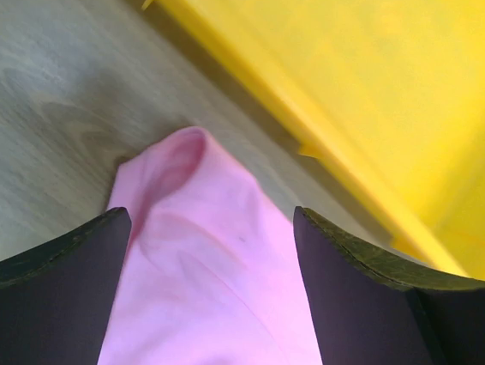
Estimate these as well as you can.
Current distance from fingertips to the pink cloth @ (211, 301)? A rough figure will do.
About 11 centimetres

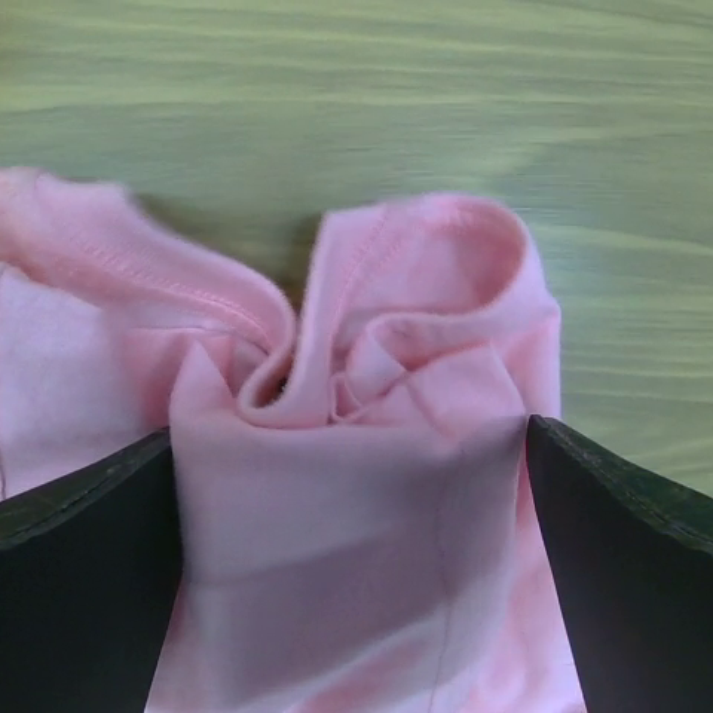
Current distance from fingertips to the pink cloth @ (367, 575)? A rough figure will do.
About 4 centimetres

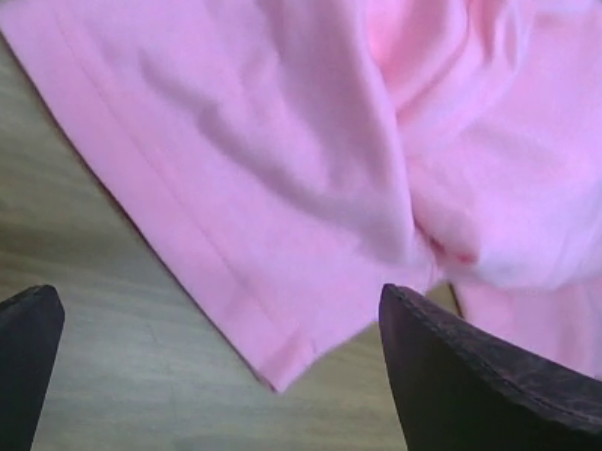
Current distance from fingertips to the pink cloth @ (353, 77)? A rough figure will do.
About 10 centimetres

